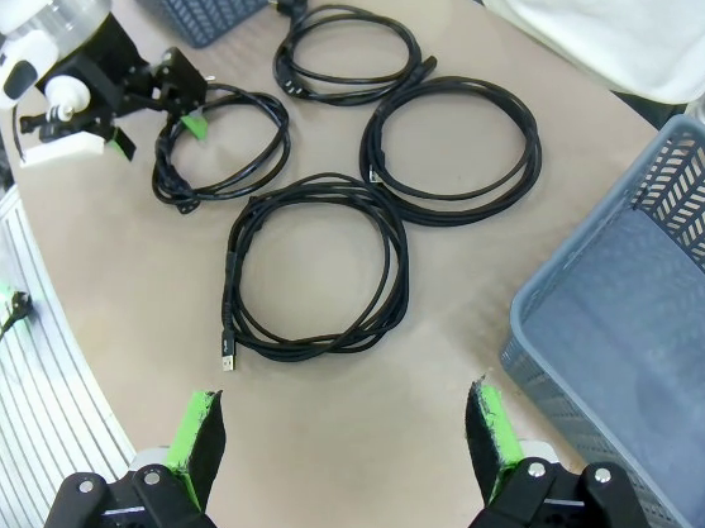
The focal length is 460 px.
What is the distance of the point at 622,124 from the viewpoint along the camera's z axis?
400 mm

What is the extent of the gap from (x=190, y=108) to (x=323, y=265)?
0.640 ft

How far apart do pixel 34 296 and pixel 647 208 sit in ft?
2.79

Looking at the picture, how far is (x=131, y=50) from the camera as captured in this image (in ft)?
1.11

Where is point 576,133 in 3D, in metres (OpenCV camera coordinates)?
(0.222, -0.130, 0.404)

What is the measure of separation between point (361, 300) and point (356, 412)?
93mm

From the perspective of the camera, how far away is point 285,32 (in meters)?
0.51

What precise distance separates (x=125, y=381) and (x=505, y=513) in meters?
0.41

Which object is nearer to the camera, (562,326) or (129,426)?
(562,326)

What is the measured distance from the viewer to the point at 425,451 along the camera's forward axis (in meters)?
0.33

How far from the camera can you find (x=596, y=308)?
0.34m

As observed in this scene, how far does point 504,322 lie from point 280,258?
203mm

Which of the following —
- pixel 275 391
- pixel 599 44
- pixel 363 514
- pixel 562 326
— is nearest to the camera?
pixel 363 514

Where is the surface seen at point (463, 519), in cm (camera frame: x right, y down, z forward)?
(8.7, 19.9, 31.0)

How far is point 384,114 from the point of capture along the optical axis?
432 mm

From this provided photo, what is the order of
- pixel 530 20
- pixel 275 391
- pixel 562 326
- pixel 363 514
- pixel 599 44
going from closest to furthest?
pixel 363 514, pixel 562 326, pixel 275 391, pixel 599 44, pixel 530 20

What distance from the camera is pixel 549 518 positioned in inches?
3.39

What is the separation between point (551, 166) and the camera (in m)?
0.40

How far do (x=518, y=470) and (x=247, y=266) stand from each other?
0.35m

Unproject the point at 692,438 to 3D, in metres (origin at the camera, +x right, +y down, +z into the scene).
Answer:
(0.291, 0.148, 0.292)

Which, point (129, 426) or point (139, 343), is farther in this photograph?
point (139, 343)

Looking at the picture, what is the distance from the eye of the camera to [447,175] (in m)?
0.41
